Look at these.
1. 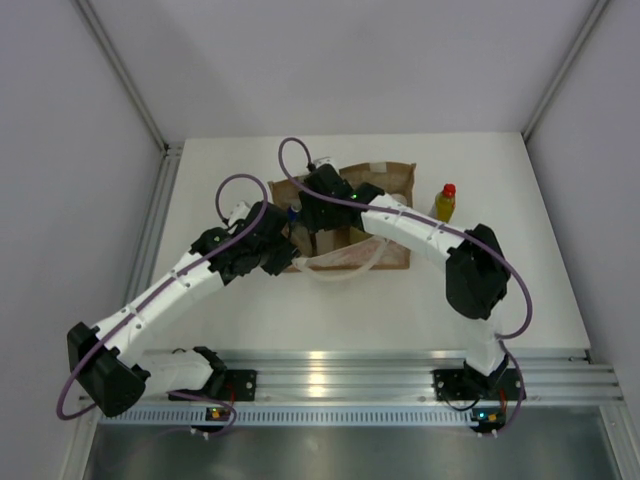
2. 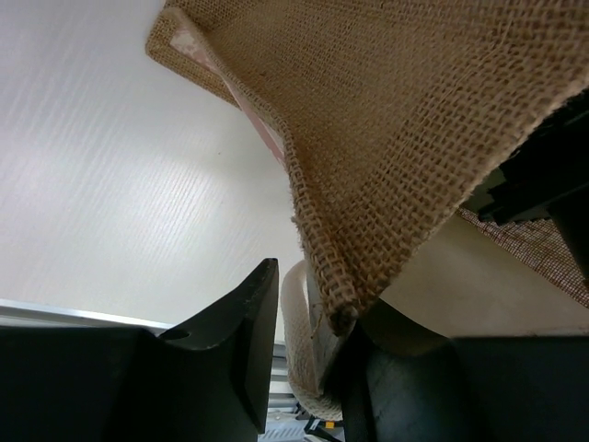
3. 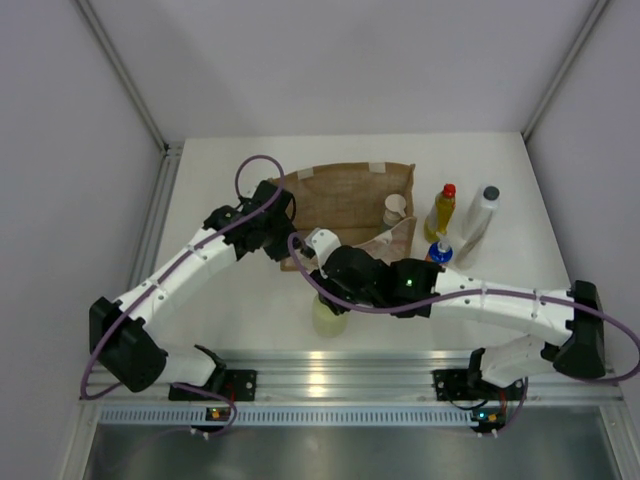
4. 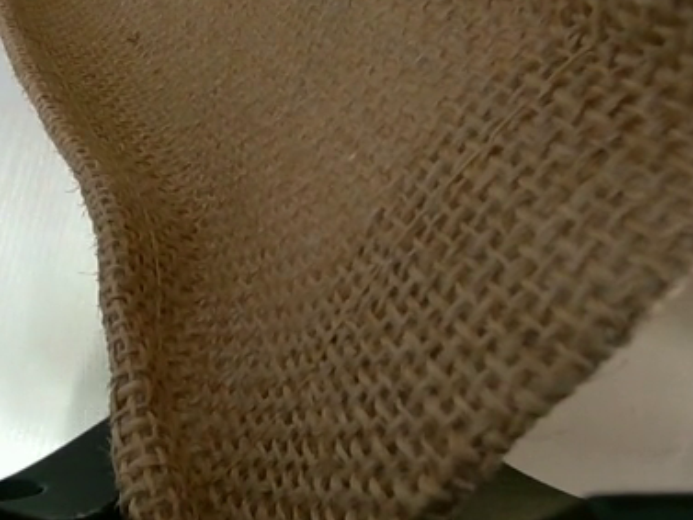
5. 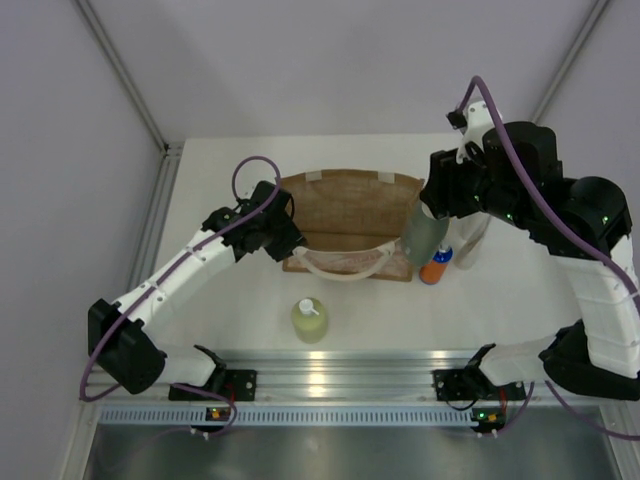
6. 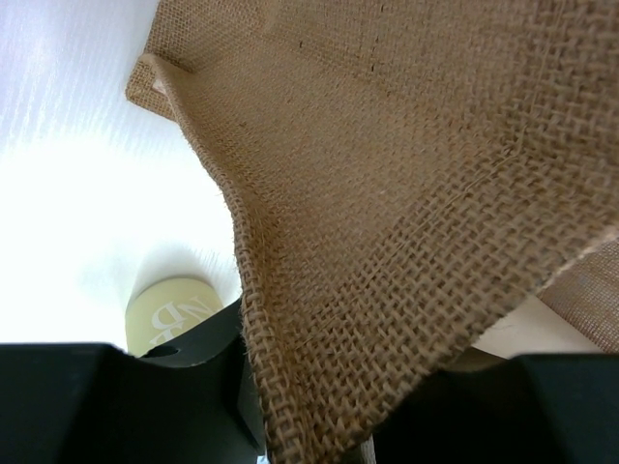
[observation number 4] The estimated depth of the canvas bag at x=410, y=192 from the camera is 8.6 centimeters.
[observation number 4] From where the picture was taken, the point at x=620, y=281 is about 6.6 centimeters away.
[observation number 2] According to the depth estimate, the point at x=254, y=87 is 14.6 centimeters from the camera.
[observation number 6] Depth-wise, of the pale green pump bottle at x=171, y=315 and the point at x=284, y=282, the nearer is the point at x=284, y=282.
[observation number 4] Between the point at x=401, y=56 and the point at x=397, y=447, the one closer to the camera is the point at x=397, y=447.
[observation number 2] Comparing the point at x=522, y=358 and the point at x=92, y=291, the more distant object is the point at x=92, y=291.
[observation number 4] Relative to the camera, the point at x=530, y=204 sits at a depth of 7.5 centimeters.
